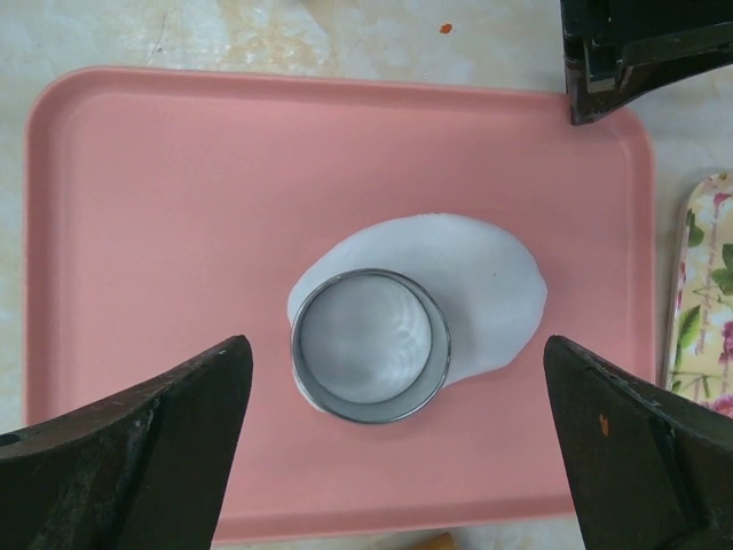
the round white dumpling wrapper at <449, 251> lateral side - right
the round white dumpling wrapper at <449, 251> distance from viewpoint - 24.3 cm
